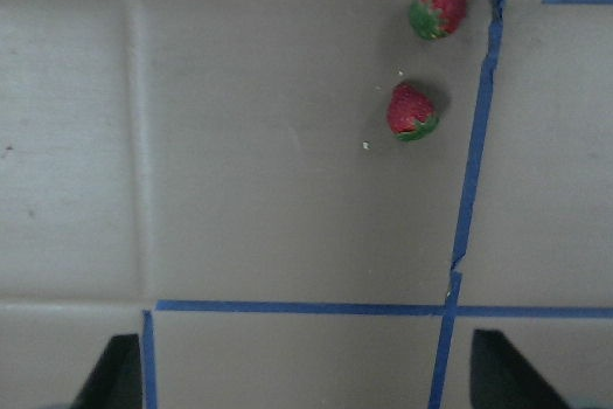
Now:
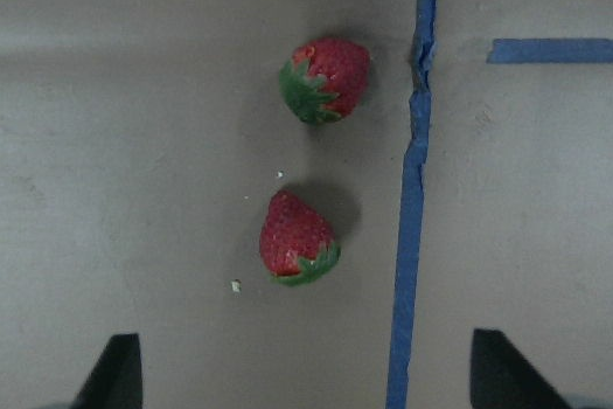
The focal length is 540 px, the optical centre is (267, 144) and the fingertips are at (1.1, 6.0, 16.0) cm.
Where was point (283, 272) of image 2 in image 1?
[403, 130]
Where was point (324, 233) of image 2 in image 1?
[430, 107]
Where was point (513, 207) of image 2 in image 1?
[551, 99]
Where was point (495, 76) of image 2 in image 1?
[546, 12]
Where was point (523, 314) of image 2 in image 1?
[553, 173]
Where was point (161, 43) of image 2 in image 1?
out of view
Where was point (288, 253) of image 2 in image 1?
[408, 118]
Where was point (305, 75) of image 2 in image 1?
[428, 8]
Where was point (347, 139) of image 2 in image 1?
[446, 51]
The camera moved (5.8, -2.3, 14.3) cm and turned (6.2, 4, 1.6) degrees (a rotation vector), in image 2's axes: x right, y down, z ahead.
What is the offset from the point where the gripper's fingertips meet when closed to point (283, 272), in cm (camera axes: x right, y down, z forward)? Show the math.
In image 1: (403, 130)
Lens distortion: small
Without the rotation = (403, 130) rotated by (-6.2, -4, -1.6) degrees = (364, 185)
Disparity in y = 185 - 272 = -87 px
Pixels from centre = 185 - 144 = 41 px
Depth = (focal length · move down - pixels from centre · move ahead) / disparity = (540 · (-2.3) - 41 · 14.3) / (-87) = (-1242 - 586.3) / (-87) = -1828.3 / (-87) = 21.0 cm
Right of the camera = (x - centre x) · depth / focal length = (283 - 267) · 21.0 / 540 = 0.6 cm
Down from the camera = (y - centre y) · depth / focal length = (272 - 144) · 21.0 / 540 = 5.0 cm
From the fingertips = (right, down, depth) - fingertips = (0.6, 5.0, 21.0) - (1.1, 6.0, 16.0) = (-0.5, -1.0, 5.0) cm
Between the fingers? no
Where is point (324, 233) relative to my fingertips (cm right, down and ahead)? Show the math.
In image 1: (430, 107)
Lens distortion: small
Without the rotation = (430, 107) rotated by (-6.2, -4, -1.6) degrees = (389, 162)
Disparity in y = 162 - 233 = -71 px
Pixels from centre = 162 - 144 = 18 px
Depth = (focal length · move down - pixels from centre · move ahead) / disparity = (540 · (-2.3) - 18 · 14.3) / (-71) = (-1242 - 257.4) / (-71) = -1499.4 / (-71) = 21.1 cm
Right of the camera = (x - centre x) · depth / focal length = (324 - 267) · 21.1 / 540 = 2.2 cm
Down from the camera = (y - centre y) · depth / focal length = (233 - 144) · 21.1 / 540 = 3.5 cm
From the fingertips = (right, down, depth) - fingertips = (2.2, 3.5, 21.1) - (1.1, 6.0, 16.0) = (1.1, -2.5, 5.1) cm
Between the fingers? no
